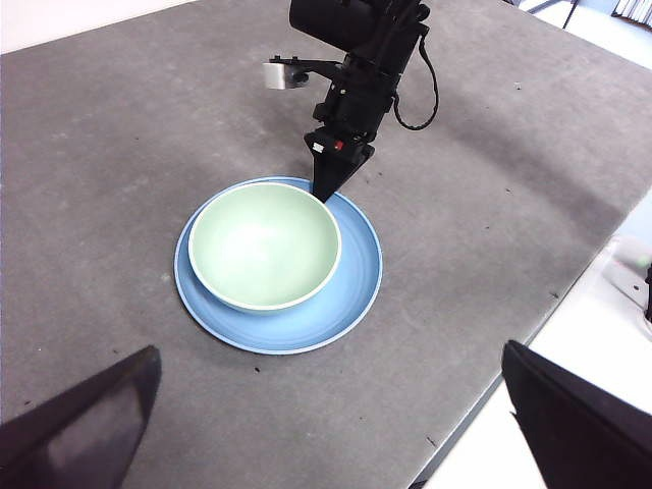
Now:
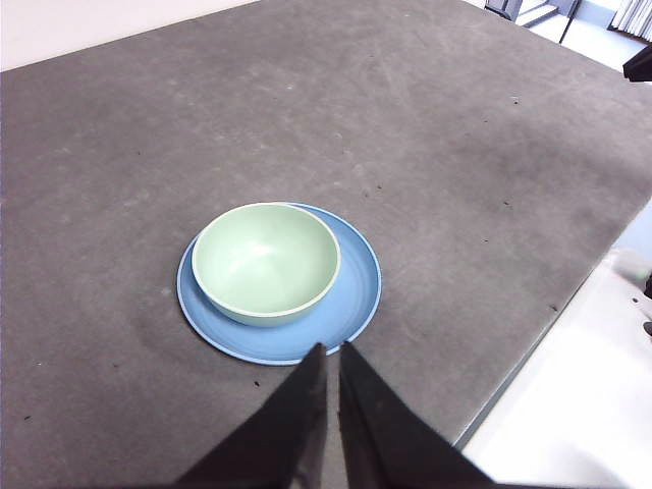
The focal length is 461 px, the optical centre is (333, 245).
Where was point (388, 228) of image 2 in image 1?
[389, 215]
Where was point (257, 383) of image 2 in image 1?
[257, 369]
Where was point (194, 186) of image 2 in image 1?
[193, 172]
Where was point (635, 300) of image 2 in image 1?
[636, 287]
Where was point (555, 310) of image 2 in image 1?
[556, 297]
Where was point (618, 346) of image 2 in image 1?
[619, 333]
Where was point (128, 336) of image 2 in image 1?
[128, 322]
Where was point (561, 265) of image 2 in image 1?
[563, 252]
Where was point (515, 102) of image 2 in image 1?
[518, 88]
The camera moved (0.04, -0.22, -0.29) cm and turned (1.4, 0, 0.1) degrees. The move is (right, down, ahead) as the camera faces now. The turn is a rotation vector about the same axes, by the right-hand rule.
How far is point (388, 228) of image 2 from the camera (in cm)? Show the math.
Match in image 1: (389, 215)
Lens distortion: small
Without the rotation = (389, 215) rotated by (-1.4, 0, -0.1) degrees = (389, 226)
Parallax in y = 226 - 228 = -2 px, too small to triangulate
Estimated depth ~ 55.0 cm
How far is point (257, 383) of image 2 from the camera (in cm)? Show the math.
Match in image 1: (257, 369)
Lens distortion: small
Without the rotation = (257, 369) rotated by (-1.4, 0, -0.1) degrees = (257, 381)
Parallax in y = 381 - 383 = -2 px, too small to triangulate
Estimated depth ~ 41.3 cm
